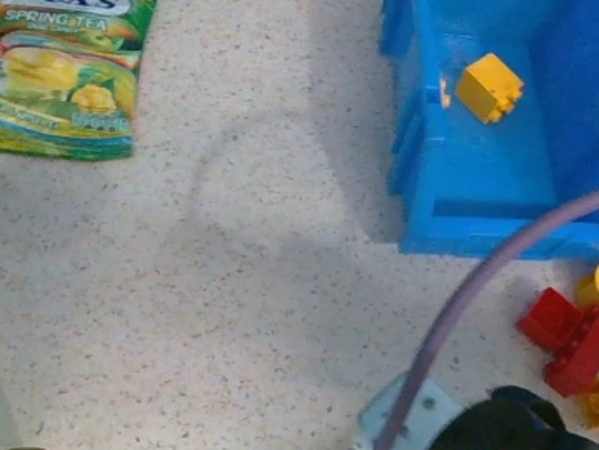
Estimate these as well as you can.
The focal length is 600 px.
If the yellow block seen at [489, 88] is towed to the left on screen, is it being pulled toward the green packet seen at [45, 79]? Answer: yes
For a vector drawn from the green packet seen at [45, 79] to the yellow block seen at [489, 88] in image coordinates, does its horizontal component point right or left? Answer: right
Would a photo of the yellow block seen at [489, 88] taken from the same distance as one of the green packet seen at [45, 79] show it larger? Answer: no
If someone wrote a minus sign in front of their answer for the length of the green packet seen at [45, 79] minus the length of the yellow block seen at [489, 88], did they err? Answer: yes
